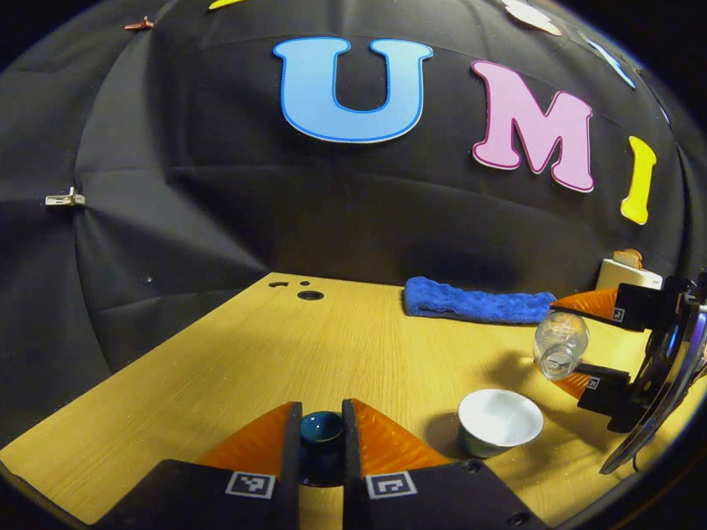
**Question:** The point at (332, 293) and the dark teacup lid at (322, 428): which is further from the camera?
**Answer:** the point at (332, 293)

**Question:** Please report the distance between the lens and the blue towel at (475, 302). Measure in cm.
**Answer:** around 54.3 centimeters

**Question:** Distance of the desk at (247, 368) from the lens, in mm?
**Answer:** around 280 millimeters

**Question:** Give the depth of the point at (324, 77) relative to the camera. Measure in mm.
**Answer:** around 444 millimeters

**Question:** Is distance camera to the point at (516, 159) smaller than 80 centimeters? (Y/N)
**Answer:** Y

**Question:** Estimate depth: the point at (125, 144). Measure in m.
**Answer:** around 0.433 meters

